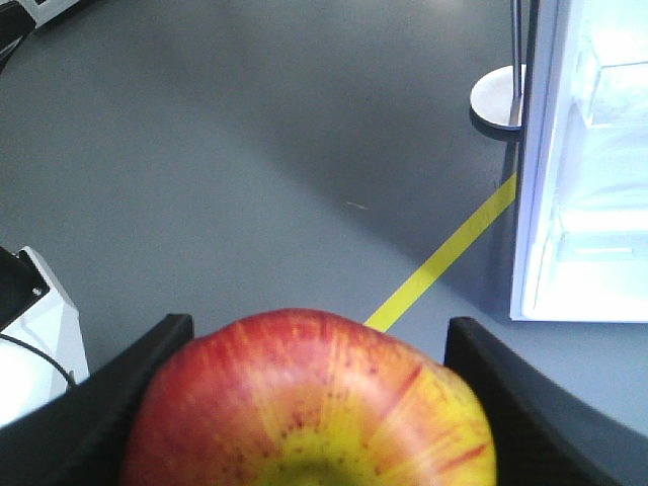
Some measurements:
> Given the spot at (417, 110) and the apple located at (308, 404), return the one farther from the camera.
the spot at (417, 110)
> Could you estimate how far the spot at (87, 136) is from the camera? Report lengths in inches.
82.1 in
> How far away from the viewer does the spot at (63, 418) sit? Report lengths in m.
0.076 m
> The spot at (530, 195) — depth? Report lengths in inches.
27.5 in
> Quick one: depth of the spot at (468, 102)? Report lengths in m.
1.610 m
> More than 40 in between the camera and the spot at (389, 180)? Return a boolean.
true
